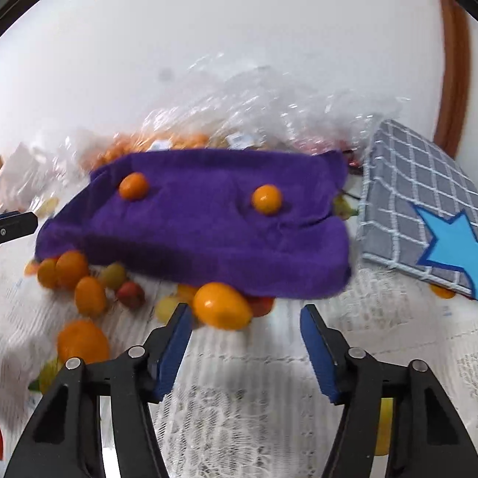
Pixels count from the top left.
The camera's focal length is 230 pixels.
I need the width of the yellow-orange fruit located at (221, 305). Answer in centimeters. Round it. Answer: The yellow-orange fruit located at (221, 305): about 4 centimeters.
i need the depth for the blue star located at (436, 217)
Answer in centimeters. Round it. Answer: Estimated at 21 centimeters.
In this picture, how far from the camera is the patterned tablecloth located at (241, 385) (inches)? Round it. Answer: The camera is 5 inches from the patterned tablecloth located at (241, 385).
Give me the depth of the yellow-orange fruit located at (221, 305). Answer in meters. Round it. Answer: Somewhere near 0.15 meters.
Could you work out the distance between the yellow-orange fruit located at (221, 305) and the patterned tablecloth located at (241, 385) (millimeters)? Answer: About 57 millimeters, straight-line.
